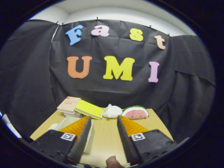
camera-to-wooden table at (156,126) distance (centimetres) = 50.2
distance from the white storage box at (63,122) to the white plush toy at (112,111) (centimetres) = 42.6
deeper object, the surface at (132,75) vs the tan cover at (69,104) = surface at (132,75)
